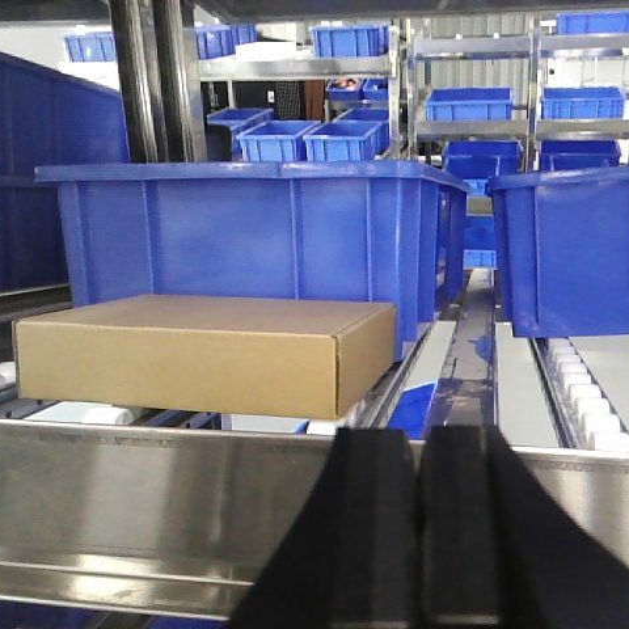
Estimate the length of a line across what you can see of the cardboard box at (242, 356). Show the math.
Physical size ≈ 26.3 cm
Endpoints: (16, 347), (392, 362)
Apparent size = √((392 - 16)² + (362 - 347)²) = 376 px
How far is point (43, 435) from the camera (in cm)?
33.2
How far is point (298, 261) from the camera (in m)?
0.549
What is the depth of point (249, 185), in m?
0.545
